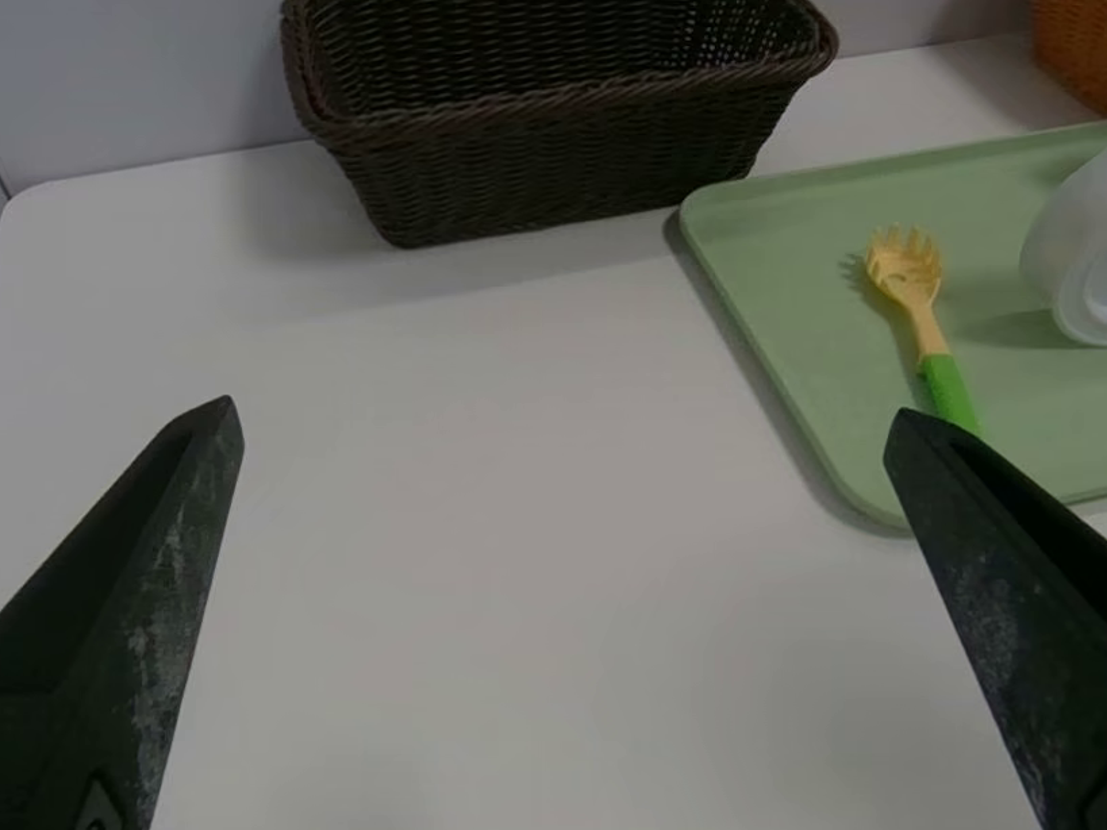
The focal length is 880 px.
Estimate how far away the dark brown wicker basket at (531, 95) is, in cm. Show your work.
True size ≈ 28.8 cm
Edge pixels: (302, 120), (836, 37)
Apparent size = sqrt((836 - 302)^2 + (120 - 37)^2) = 540 px
Distance from the camera = focal length * true size / apparent size = 880 * 28.8 / 540 = 46.9 cm
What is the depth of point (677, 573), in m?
0.36
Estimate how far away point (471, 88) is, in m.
0.61
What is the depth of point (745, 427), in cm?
41.5
